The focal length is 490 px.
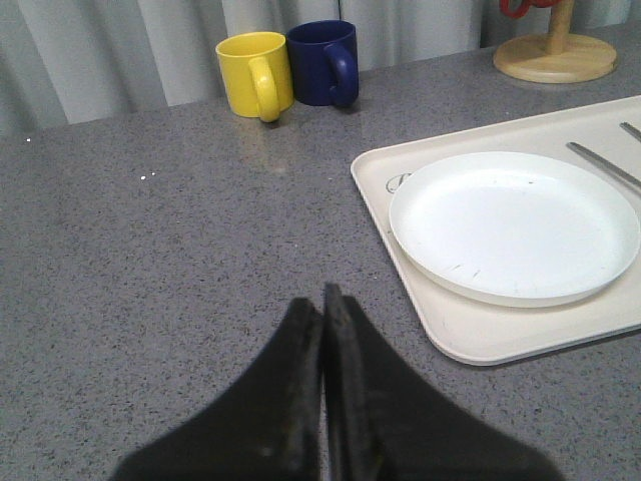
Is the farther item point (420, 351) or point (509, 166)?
point (509, 166)

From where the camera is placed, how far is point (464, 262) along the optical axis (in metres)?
0.382

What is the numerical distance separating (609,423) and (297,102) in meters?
0.501

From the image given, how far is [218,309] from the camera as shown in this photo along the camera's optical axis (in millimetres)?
376

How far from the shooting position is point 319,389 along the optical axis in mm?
99

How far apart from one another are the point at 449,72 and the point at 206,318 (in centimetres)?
48.8

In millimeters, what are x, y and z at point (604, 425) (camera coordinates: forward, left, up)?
(276, -158, -116)

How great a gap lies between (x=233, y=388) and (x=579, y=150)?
497mm

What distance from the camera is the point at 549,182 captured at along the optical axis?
1.463 feet

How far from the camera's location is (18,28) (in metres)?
0.615

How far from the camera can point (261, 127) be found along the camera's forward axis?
1.995 feet

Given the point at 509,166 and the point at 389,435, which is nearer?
the point at 389,435

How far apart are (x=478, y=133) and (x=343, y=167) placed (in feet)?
0.487

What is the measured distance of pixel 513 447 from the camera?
6.2cm

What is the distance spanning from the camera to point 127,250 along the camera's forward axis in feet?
1.461

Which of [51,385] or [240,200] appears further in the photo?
[240,200]

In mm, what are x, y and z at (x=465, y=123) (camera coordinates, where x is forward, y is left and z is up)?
(559, -163, 107)

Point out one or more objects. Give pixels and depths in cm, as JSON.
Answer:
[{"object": "tray", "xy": [480, 341], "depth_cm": 32.7}]
